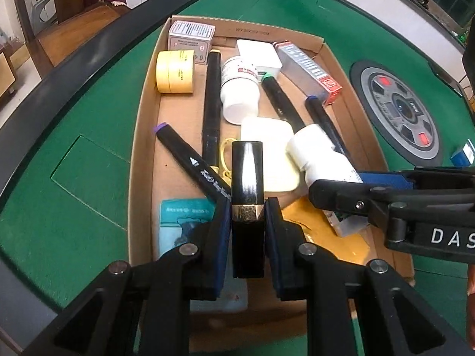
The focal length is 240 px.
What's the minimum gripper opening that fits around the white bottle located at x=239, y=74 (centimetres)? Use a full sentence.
The white bottle located at x=239, y=74 has a width of 3.3 cm.
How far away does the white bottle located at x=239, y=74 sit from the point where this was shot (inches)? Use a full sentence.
In this image, the depth of the white bottle located at x=239, y=74 is roughly 7.8 in.
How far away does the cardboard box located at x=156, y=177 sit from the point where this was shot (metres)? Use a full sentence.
In camera coordinates, the cardboard box located at x=156, y=177 has a depth of 0.168 m.
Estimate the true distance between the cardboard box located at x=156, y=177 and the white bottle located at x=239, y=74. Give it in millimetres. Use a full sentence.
Measured in 3D, the distance from the cardboard box located at x=156, y=177 to the white bottle located at x=239, y=74 is 110 mm.
